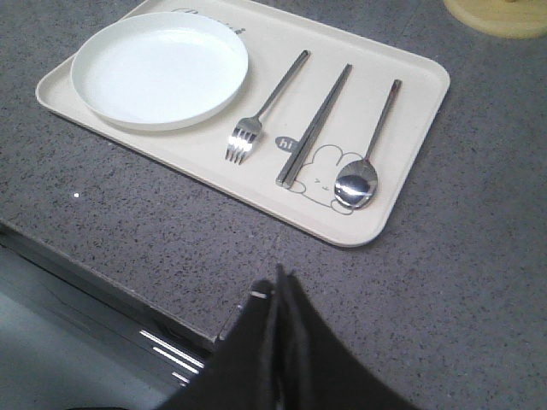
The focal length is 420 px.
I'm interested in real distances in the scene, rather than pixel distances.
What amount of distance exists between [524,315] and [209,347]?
0.785 ft

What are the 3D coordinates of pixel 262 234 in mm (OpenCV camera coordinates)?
(-7, 34, 357)

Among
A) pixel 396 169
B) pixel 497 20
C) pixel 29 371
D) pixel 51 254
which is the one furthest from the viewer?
pixel 29 371

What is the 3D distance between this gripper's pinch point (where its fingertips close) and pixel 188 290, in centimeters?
22.6

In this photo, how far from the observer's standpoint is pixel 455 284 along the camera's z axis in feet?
1.096

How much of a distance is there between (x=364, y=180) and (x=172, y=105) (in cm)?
21.0

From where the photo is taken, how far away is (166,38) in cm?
49.7

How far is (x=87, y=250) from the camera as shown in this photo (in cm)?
34.6

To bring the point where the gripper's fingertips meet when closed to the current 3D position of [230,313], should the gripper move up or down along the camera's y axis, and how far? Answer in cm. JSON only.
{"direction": "down", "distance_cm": 5.7}

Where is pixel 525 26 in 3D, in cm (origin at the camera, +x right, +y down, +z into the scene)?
(31.1, -20.6, 51.9)

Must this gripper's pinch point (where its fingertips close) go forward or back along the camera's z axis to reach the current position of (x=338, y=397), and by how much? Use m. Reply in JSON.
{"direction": "back", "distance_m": 0.054}

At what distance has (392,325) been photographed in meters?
0.314

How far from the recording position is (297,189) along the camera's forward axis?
384mm

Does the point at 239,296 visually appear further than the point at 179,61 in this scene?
No

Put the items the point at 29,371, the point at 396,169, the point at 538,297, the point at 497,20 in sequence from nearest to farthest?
1. the point at 538,297
2. the point at 396,169
3. the point at 497,20
4. the point at 29,371

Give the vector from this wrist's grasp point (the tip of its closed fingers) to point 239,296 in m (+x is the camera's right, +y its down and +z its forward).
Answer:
(-0.027, 0.047, 0.209)

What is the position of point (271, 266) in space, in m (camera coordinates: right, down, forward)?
(0.000, 0.058, 0.341)

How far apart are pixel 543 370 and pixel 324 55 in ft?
1.210

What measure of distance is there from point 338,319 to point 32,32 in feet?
1.586

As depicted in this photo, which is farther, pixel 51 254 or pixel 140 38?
pixel 140 38

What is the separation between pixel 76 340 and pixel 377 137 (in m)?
1.048

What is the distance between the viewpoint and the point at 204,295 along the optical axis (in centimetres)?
32.6

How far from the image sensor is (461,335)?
1.022ft

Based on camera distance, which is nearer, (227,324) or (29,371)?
(227,324)

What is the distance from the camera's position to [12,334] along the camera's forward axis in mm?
1137

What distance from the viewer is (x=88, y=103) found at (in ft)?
1.379

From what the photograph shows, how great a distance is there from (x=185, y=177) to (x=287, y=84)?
0.161 meters
